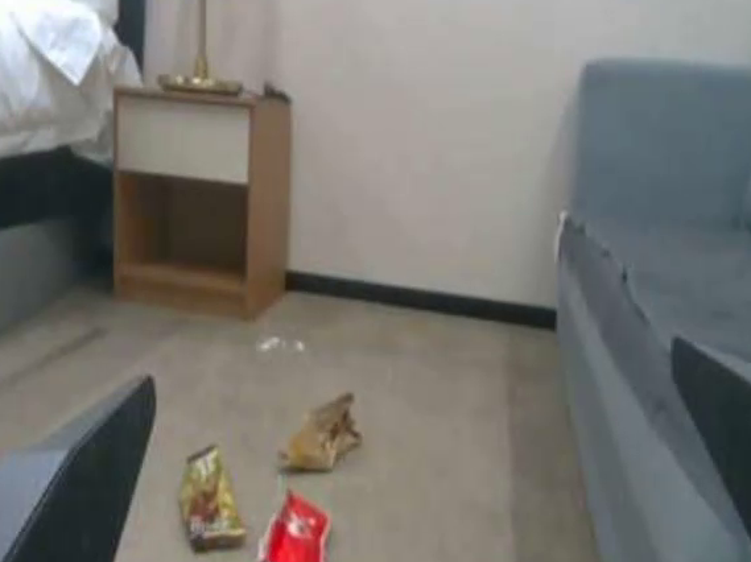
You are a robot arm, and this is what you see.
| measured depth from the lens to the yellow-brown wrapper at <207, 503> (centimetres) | 94.3 |
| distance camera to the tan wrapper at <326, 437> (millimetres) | 1116 |
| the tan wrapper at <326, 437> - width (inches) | 3.4 |
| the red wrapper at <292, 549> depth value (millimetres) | 821 |
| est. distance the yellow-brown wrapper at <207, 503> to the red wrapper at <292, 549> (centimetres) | 18.4 |
